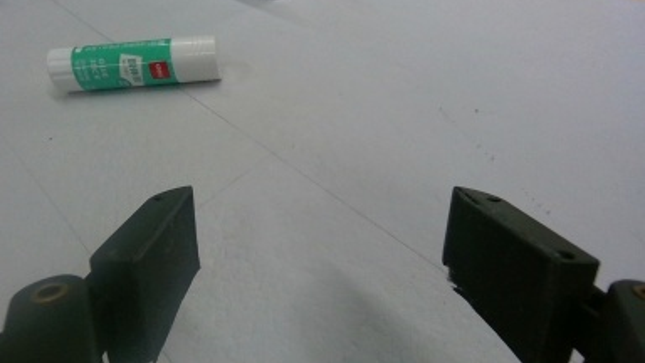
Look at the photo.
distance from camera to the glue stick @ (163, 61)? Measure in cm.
20.5
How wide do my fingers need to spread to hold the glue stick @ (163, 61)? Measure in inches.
0.9
